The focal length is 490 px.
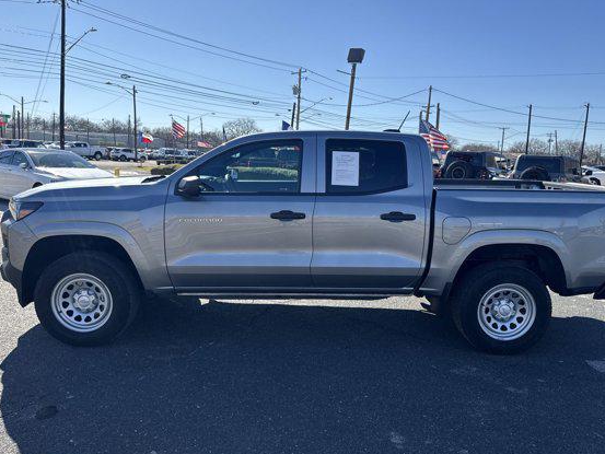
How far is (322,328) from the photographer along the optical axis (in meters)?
4.95

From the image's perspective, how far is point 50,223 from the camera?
4.20m

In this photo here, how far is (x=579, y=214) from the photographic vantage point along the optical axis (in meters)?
4.22

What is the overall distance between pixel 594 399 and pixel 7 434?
403cm

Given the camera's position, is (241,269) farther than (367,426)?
Yes

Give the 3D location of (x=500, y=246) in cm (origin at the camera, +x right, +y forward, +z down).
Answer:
(179, 437, 18)

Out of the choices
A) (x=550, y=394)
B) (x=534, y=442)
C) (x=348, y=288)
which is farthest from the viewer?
(x=348, y=288)

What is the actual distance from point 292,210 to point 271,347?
1.27 metres

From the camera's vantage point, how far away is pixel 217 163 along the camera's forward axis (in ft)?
14.1

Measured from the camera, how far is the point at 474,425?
3226 mm

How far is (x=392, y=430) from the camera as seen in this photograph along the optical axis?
3133 millimetres

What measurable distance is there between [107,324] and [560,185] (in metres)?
4.82

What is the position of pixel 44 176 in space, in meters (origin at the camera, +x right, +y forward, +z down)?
(-6.37, 12.14, -1.24)

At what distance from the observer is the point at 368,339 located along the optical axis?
4.68 m

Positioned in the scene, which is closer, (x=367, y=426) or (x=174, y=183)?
(x=367, y=426)

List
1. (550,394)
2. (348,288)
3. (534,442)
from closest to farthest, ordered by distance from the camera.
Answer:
(534,442) < (550,394) < (348,288)

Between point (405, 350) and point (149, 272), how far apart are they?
7.84ft

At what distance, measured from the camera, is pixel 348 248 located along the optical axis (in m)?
4.23

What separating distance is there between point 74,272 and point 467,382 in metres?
3.40

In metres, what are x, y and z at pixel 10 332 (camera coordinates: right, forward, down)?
(-2.72, 4.58, 0.98)

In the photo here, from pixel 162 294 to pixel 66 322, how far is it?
86 cm

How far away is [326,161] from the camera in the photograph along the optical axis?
428 centimetres

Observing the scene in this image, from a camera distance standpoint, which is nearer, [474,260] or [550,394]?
[550,394]
